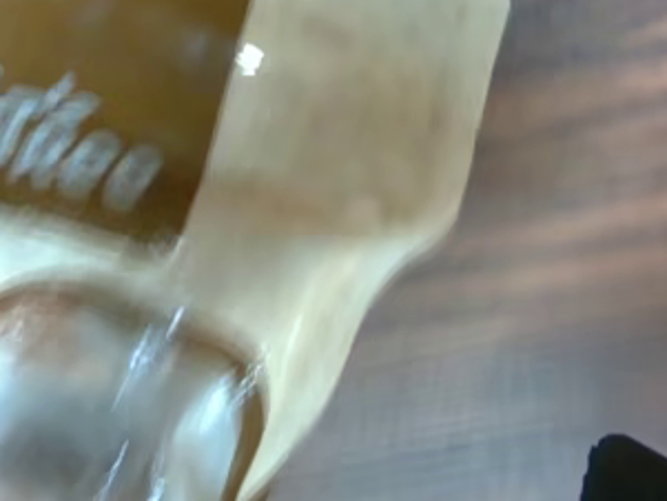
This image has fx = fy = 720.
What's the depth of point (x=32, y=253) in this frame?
about 0.146 meters
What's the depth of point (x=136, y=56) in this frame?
about 0.136 meters
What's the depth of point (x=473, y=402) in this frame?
about 0.161 meters
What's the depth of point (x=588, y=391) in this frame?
about 0.160 meters
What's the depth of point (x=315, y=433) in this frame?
about 0.165 meters
